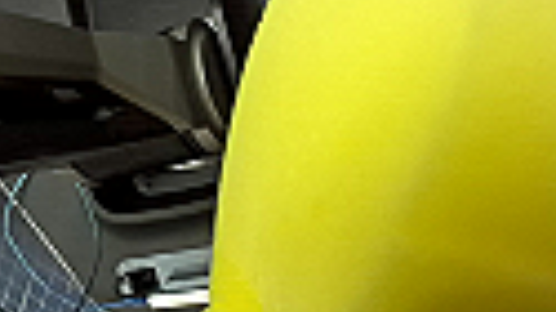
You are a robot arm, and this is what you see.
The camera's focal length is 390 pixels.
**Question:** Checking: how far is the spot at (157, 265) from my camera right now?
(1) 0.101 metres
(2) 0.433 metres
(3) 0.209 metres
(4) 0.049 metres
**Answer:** 2

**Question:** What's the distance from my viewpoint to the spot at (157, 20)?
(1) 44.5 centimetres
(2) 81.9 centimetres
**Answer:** 1

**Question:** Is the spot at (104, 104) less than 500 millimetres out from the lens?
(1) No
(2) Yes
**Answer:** 2

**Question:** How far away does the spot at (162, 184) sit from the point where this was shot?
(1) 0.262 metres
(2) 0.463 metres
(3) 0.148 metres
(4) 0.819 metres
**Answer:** 2

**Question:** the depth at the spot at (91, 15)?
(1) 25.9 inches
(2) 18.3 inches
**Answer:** 2

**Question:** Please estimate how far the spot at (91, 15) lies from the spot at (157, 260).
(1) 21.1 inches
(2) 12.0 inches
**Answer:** 2

